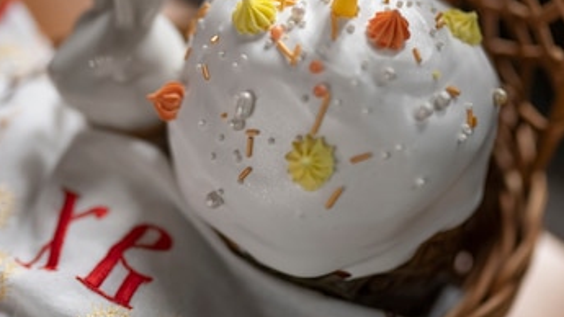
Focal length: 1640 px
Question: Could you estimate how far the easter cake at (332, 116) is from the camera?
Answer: That's 55.1 cm.

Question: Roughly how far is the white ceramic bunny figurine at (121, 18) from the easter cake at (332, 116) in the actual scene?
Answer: It's about 10.2 cm.

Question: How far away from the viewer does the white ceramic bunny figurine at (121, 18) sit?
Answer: 60.9 cm from the camera.

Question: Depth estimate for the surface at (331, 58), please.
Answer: The depth is 55.4 cm.

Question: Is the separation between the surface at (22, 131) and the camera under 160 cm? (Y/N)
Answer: Y

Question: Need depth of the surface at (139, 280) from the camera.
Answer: Somewhere near 59.1 cm.

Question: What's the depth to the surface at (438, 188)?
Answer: Close to 56.9 cm.

